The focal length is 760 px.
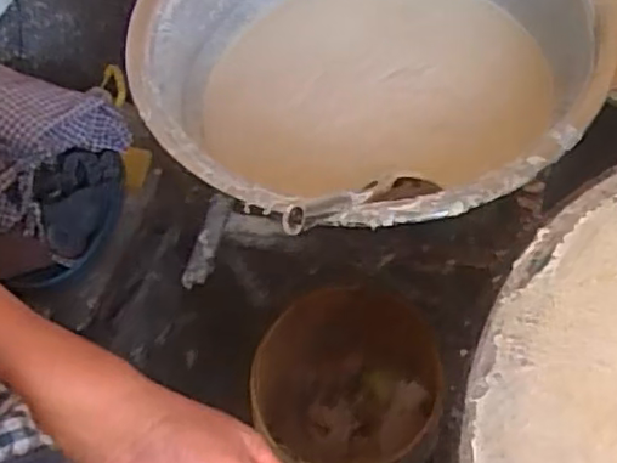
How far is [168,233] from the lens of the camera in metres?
1.42

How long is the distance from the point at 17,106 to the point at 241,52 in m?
0.34

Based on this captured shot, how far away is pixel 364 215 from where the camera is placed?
0.73m

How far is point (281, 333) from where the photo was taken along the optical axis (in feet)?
4.07

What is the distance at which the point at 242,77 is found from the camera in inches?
39.61

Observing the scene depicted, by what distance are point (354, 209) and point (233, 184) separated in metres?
0.12

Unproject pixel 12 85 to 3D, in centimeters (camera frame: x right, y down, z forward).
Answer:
(-42.5, -21.6, 113.1)

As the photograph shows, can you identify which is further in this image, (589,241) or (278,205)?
(278,205)

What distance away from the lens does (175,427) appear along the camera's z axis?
1.396ft

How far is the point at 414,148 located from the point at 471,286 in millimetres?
178

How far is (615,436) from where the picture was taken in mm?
543

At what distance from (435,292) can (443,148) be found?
18.3cm

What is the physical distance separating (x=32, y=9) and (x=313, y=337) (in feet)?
2.45

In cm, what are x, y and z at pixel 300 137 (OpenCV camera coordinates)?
(-0.8, -12.1, 96.0)

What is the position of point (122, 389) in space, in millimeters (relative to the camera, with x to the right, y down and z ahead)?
(-96, 81, 427)

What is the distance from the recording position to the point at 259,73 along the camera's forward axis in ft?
3.31

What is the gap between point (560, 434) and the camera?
553 mm

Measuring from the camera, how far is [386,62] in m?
1.00

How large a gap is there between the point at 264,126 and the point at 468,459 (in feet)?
1.75
